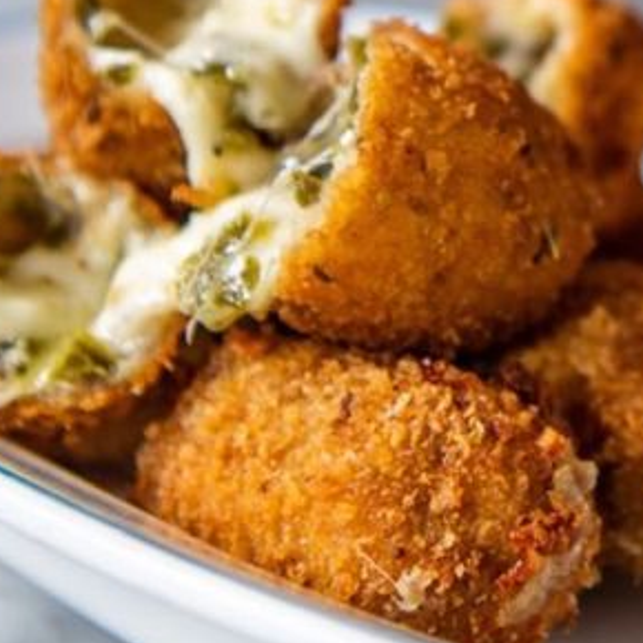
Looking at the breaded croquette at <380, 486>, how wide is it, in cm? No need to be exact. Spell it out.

Three centimetres.

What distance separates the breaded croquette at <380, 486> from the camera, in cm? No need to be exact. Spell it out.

Forty-four centimetres.

